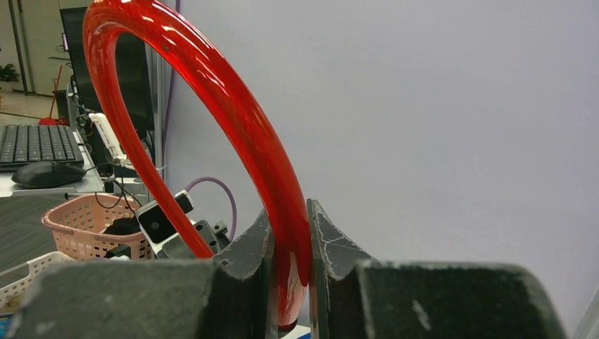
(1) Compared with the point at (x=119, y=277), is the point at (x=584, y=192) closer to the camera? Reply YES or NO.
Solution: NO
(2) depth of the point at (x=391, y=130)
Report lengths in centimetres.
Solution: 61.8
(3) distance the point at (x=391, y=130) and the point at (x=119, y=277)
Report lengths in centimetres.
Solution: 62.8
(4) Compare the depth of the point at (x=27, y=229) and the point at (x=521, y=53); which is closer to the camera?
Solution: point at (x=521, y=53)
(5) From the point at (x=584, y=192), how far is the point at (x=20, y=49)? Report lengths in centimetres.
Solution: 570.3
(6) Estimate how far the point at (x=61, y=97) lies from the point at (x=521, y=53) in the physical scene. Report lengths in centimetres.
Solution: 517.2
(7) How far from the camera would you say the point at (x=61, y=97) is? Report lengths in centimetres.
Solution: 413.8
